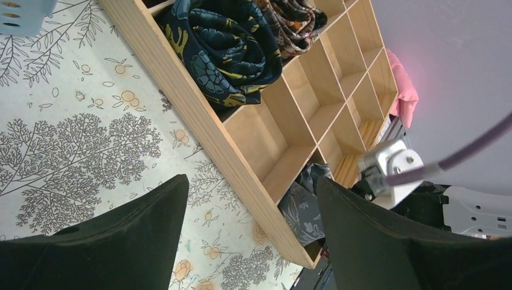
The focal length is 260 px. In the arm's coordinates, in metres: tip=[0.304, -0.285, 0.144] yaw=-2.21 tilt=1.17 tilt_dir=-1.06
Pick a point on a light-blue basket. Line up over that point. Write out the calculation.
Light-blue basket: pixel (18, 25)
Where the gripper would land: (155, 180)
Offset right in the picture ~ -0.107 m
Offset up in the picture ~ 0.107 m
Picture right, in the arm's axes = (cos(yaw), sin(yaw)) = (cos(-2.21), sin(-2.21)) = (-0.597, -0.803)
Picture up, in the arm's axes = (-sin(yaw), cos(yaw)) = (0.803, -0.597)
Move = offset right * picture right + offset up * picture up = -0.107 * (-0.597, -0.803) + 0.107 * (0.803, -0.597) = (0.150, 0.022) m
New position = tip + move = (0.304, -0.285) + (0.150, 0.022) = (0.454, -0.263) m
Length of the move = sqrt(0.150**2 + 0.022**2) = 0.152 m
Lined up before moving (within 0.02 m)? 0.152 >= 0.02, so no
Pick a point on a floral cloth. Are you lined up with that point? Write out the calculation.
Floral cloth: pixel (217, 32)
Where the gripper would land: (155, 180)
Offset right in the picture ~ 0.027 m
Offset up in the picture ~ 0.137 m
Picture right, in the arm's axes = (cos(yaw), sin(yaw)) = (cos(-2.21), sin(-2.21)) = (-0.597, -0.803)
Picture up, in the arm's axes = (-sin(yaw), cos(yaw)) = (0.803, -0.597)
Move = offset right * picture right + offset up * picture up = 0.027 * (-0.597, -0.803) + 0.137 * (0.803, -0.597) = (0.094, -0.103) m
New position = tip + move = (0.304, -0.285) + (0.094, -0.103) = (0.398, -0.388) m
Length of the move = sqrt(0.094**2 + (-0.103)**2) = 0.139 m
Lined up (within 0.02 m)? 0.139 >= 0.02, so no
